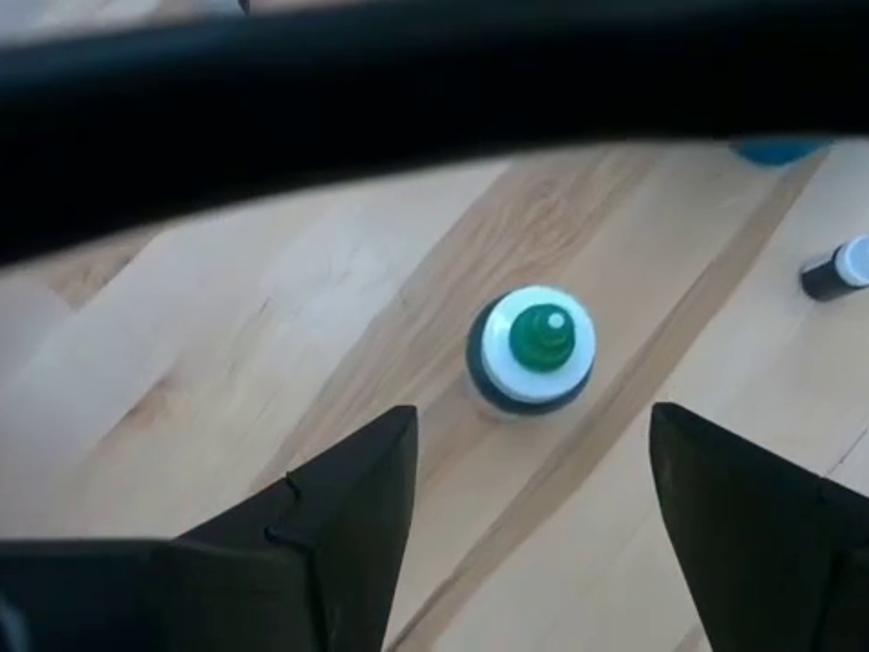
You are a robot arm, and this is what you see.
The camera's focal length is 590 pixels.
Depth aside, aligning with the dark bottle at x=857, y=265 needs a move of 12 cm right and 1 cm up.
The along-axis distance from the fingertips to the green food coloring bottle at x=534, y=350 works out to 3 cm.
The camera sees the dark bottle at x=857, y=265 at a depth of 21 cm.
